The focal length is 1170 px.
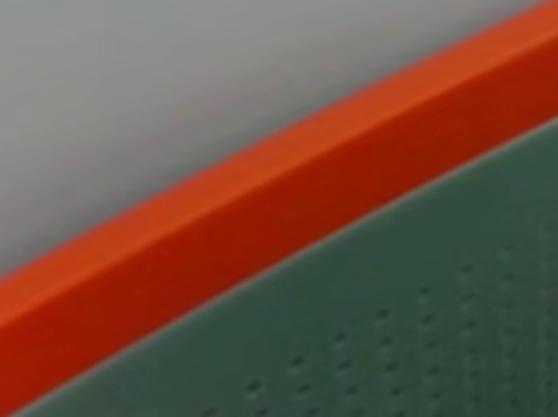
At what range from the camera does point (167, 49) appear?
22.0cm

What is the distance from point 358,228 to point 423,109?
2.6 cm

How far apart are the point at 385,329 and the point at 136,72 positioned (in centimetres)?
7.2

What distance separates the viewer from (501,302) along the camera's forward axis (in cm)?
25.4

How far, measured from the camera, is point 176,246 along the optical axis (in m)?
0.193

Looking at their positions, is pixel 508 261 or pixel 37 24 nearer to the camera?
pixel 37 24

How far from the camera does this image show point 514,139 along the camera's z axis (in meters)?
0.220

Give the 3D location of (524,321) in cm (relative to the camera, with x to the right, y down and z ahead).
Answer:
(5.4, 2.5, 26.3)

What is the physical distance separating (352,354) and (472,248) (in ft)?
0.106

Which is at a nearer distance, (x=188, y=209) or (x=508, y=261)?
(x=188, y=209)

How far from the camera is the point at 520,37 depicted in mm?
208

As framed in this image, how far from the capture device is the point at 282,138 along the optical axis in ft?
0.661

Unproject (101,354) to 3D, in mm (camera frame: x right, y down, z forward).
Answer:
(-30, 25, 200)

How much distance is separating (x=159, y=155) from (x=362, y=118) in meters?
0.051

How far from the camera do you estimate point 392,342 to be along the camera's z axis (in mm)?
244

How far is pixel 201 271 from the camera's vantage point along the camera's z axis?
7.87 inches

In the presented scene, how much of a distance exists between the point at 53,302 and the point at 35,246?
1.97 inches

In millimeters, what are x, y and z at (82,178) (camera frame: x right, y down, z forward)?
(-39, -6, 229)

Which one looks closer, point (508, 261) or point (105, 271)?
point (105, 271)

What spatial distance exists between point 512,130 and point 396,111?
1.09 inches

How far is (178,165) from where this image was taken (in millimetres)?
239
